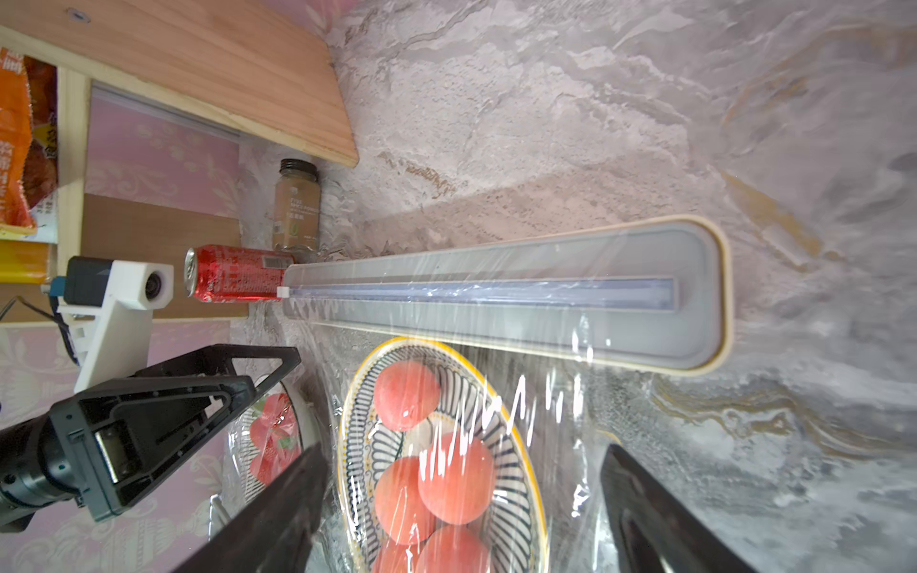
To bring the jaws onto the plastic wrap @ (x=406, y=514) vertically in the wrist view, the gripper should travel 5.5 in down.
Measured left/right from the fingertips, the plastic wrap @ (x=406, y=514) sits 1.4 in left.
Projected onto the approach axis, the distance from the fingertips to the plastic wrap @ (x=406, y=514) comes to 2.6 in.
The left-right offset of the red drink can with respect to the end effector is 10.9 in left.
